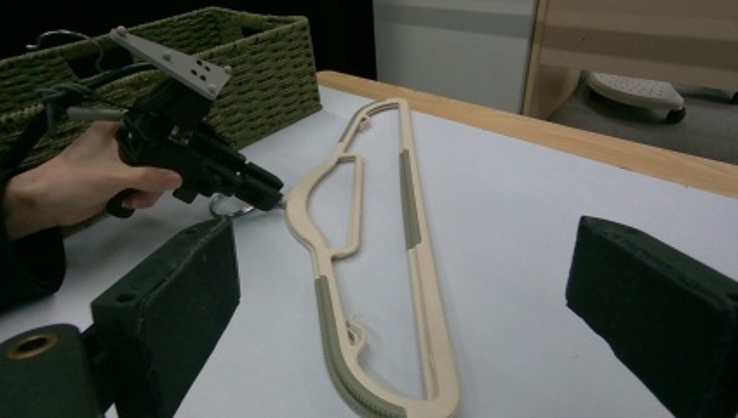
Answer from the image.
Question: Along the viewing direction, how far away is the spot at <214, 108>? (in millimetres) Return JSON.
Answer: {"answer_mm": 431}

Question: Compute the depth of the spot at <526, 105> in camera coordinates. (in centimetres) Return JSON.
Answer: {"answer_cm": 146.8}

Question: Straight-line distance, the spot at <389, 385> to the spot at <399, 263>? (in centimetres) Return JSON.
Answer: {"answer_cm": 9.8}

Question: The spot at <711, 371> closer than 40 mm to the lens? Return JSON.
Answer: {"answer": false}

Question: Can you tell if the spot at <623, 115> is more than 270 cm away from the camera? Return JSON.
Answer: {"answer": false}

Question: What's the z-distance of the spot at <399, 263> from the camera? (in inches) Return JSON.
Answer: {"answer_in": 11.7}

